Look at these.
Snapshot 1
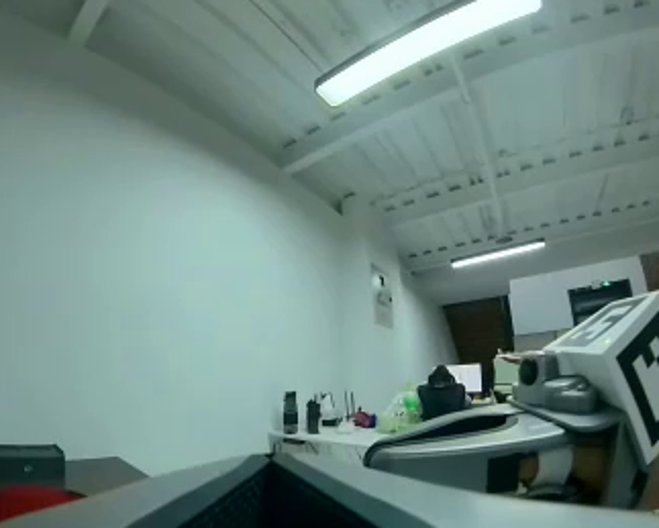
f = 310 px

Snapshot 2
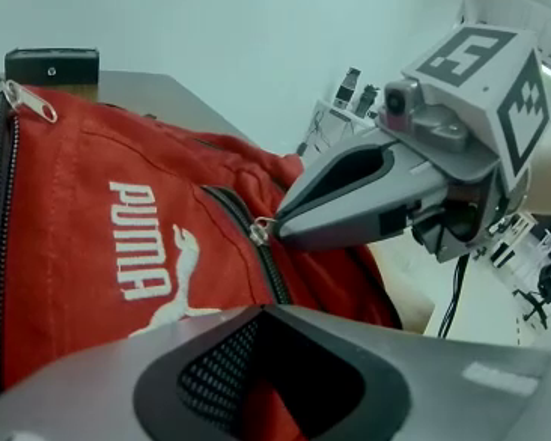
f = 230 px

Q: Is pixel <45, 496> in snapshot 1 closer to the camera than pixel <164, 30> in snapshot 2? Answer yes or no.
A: Yes.
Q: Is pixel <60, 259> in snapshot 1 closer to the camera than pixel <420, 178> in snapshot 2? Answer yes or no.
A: No.
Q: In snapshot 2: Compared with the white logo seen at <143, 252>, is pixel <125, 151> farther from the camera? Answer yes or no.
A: Yes.
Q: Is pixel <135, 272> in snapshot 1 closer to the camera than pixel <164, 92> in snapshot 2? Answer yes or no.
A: No.
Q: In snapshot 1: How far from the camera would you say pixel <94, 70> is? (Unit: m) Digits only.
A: 1.25
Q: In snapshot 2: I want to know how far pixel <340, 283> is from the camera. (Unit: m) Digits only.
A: 0.20
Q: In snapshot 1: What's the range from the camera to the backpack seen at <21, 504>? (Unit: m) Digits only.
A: 0.22
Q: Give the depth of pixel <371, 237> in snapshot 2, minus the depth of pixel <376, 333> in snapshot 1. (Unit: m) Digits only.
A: -2.79
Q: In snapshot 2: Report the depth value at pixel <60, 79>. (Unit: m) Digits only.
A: 0.36
